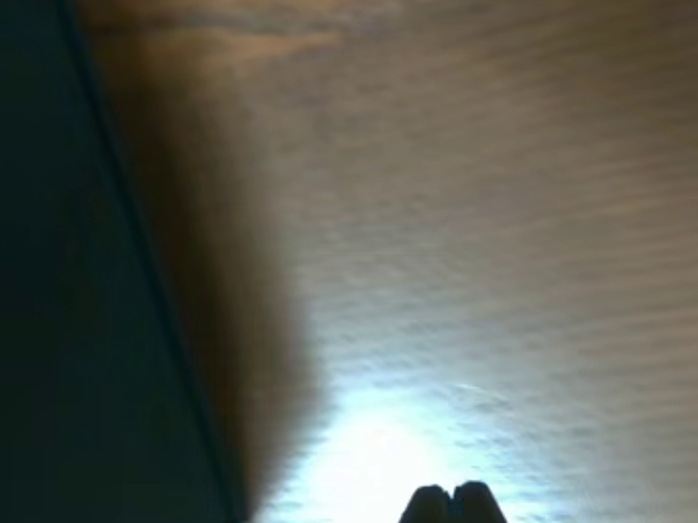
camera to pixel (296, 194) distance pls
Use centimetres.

19.5 cm.

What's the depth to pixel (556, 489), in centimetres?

18.3 cm.

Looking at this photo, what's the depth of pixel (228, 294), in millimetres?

207 mm.

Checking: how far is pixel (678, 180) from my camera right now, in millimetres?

161 mm.

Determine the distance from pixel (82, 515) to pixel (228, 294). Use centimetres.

7.2 cm.

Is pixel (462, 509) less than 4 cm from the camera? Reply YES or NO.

NO.

